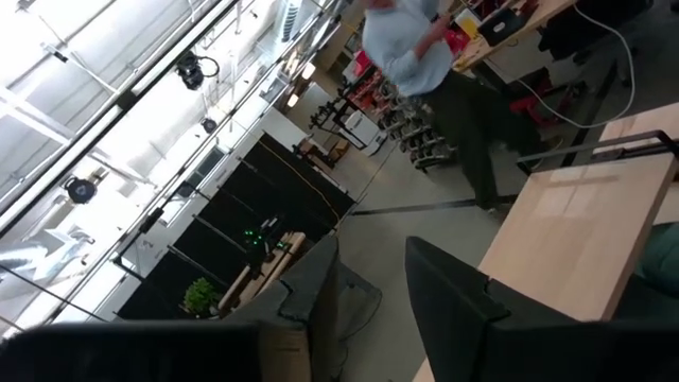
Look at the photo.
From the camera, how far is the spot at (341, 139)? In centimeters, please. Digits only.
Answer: 491.0
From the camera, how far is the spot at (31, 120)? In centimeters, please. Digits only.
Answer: 226.0
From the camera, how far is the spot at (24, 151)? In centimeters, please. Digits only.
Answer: 268.3
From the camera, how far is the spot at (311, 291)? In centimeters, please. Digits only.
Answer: 6.9
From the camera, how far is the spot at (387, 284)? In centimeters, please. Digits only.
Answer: 273.4
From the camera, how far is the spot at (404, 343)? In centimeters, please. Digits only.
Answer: 210.6
